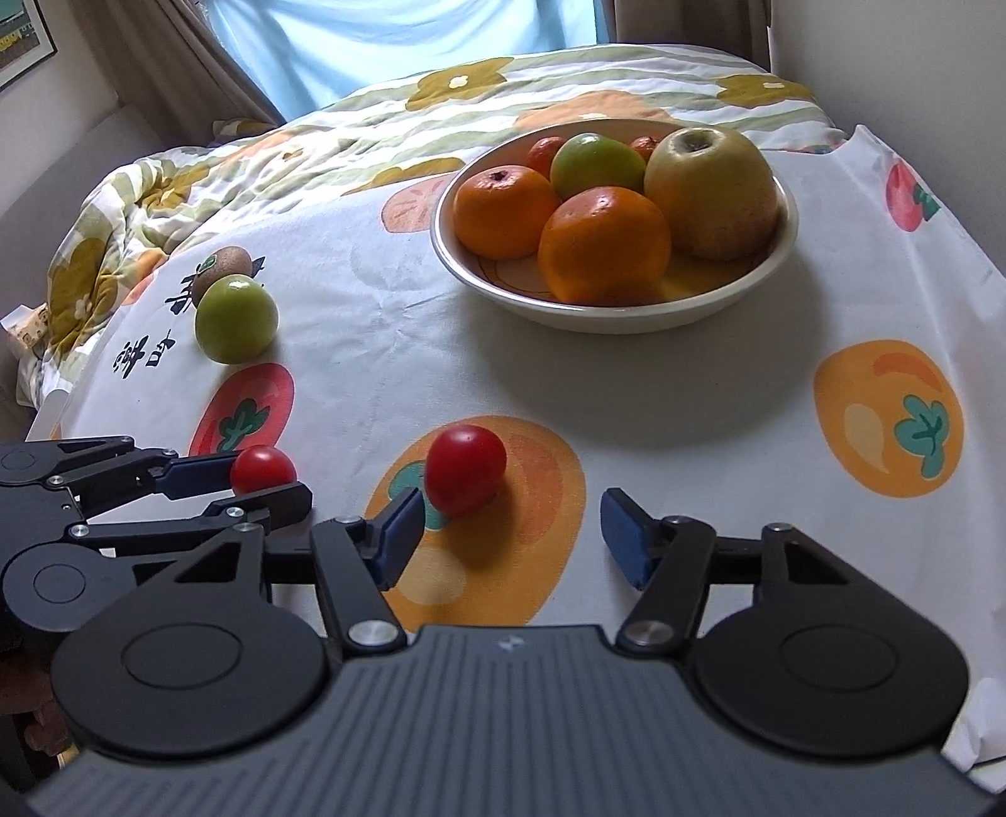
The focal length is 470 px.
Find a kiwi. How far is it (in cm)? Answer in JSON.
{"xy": [225, 262], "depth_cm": 28.9}
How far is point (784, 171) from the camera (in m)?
0.271
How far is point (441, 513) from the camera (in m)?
0.177
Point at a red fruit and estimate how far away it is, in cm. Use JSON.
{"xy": [466, 460], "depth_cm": 16.9}
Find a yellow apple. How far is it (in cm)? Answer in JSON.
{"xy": [710, 183], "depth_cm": 18.4}
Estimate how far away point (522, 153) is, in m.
0.286
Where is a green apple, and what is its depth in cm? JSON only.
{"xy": [236, 313], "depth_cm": 23.5}
